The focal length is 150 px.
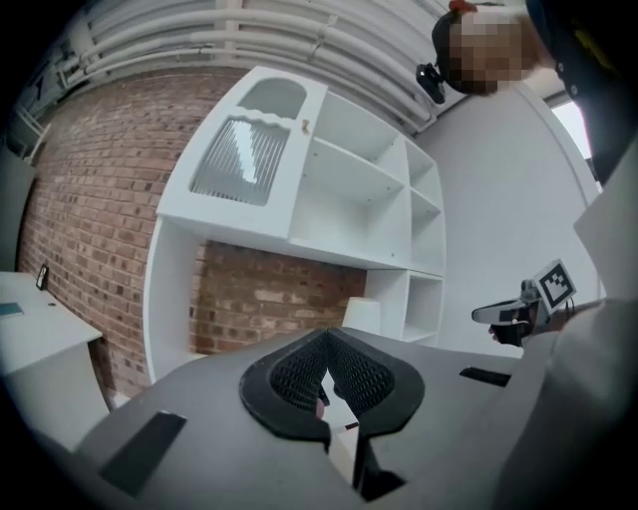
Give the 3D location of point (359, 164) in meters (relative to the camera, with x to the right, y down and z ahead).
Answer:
(0.123, -0.311, 0.472)

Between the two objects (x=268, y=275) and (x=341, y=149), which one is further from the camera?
(x=268, y=275)

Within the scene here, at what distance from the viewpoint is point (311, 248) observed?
1.194ft

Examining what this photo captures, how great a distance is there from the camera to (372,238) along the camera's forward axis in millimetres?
677

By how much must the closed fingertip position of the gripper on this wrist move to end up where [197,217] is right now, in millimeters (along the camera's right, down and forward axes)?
(-267, -129, 145)

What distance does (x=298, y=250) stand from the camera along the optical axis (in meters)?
0.424

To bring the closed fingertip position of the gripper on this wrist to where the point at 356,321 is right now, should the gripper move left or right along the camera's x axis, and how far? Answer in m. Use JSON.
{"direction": "right", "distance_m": 0.101}

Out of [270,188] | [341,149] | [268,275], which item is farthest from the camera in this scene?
[268,275]

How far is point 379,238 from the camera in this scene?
2.080 ft

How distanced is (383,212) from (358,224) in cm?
13.4

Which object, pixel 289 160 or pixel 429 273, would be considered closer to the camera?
pixel 289 160

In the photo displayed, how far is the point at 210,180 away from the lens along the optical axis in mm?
273

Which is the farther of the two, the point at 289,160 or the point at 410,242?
the point at 410,242

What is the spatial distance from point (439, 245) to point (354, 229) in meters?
0.427

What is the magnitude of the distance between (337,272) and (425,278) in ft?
1.287

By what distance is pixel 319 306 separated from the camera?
675 millimetres

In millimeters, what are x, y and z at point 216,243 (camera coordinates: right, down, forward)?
(-433, -44, 539)

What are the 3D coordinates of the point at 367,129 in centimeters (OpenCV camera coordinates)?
(21.0, -60.3, 59.5)

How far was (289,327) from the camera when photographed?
0.615 metres

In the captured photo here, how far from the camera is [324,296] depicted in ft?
2.258

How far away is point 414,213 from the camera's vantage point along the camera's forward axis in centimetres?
73.0

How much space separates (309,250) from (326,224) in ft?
0.943

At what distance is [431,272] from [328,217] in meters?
0.495

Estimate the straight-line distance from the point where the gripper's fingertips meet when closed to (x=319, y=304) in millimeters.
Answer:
593

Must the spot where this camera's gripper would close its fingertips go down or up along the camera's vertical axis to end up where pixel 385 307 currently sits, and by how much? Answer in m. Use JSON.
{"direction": "down", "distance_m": 0.151}

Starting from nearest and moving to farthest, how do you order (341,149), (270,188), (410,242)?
1. (270,188)
2. (341,149)
3. (410,242)

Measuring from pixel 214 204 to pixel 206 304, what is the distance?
45.2 centimetres
